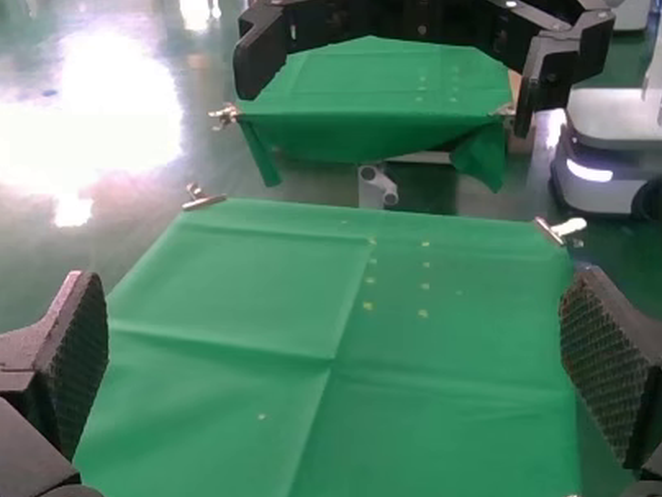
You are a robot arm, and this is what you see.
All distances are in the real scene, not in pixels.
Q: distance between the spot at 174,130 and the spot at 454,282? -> Looks like 253.6 cm.
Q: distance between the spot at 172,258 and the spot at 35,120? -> Looks like 269.9 cm.
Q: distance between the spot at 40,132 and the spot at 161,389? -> Looks like 282.2 cm.
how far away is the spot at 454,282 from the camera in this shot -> Maybe 101.6 cm.
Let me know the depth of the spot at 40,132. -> Around 327.5 cm.
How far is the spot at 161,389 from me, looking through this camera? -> The camera is 80.9 cm from the spot at 161,389.
